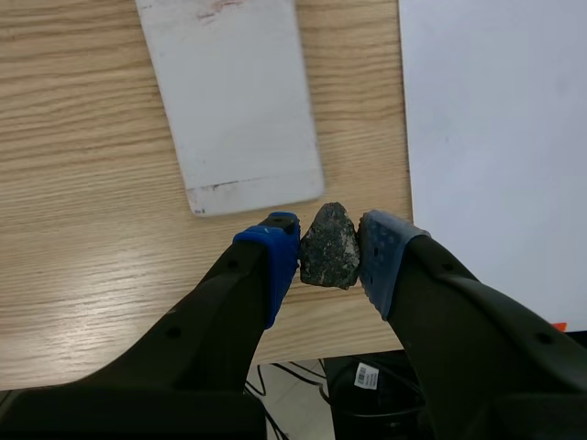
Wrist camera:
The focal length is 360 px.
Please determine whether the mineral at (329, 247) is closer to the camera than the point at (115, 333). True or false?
true
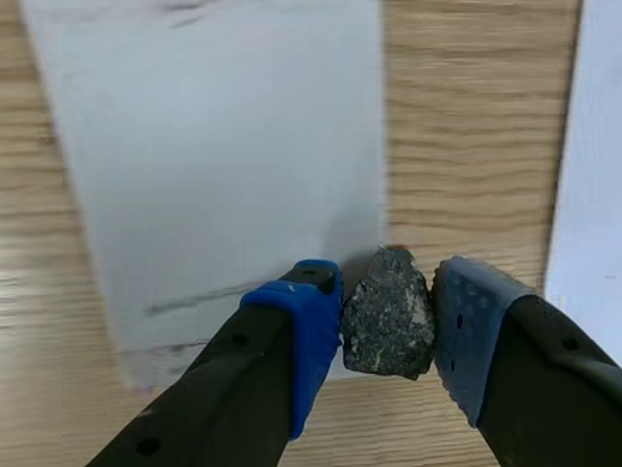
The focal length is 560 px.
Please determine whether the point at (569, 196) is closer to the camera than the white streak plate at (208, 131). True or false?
false
